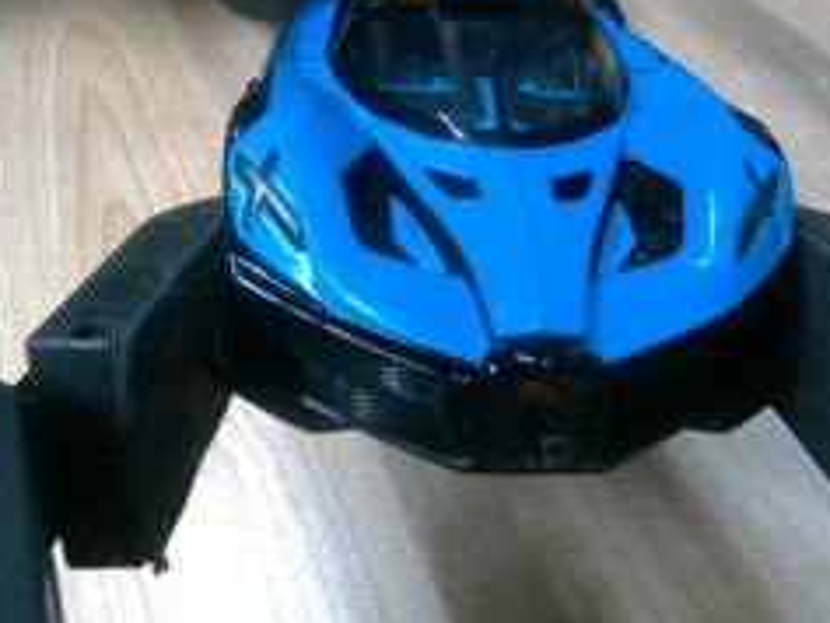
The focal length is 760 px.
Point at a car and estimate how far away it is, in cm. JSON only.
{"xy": [509, 211], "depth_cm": 7.9}
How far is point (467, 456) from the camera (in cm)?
7.3
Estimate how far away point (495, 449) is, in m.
0.072
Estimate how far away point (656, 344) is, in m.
0.073
